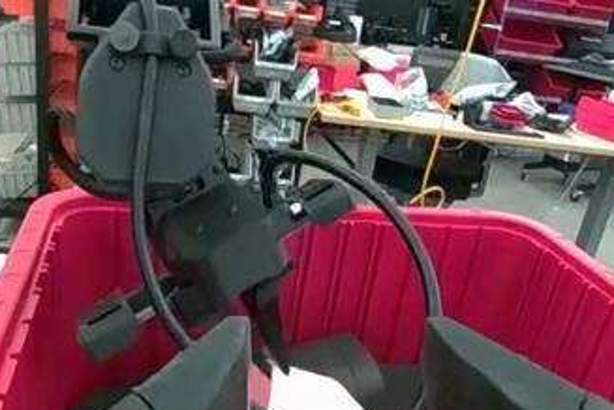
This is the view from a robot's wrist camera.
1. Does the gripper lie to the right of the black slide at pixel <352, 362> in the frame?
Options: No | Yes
No
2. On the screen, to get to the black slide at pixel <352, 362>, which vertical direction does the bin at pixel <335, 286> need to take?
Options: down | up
down
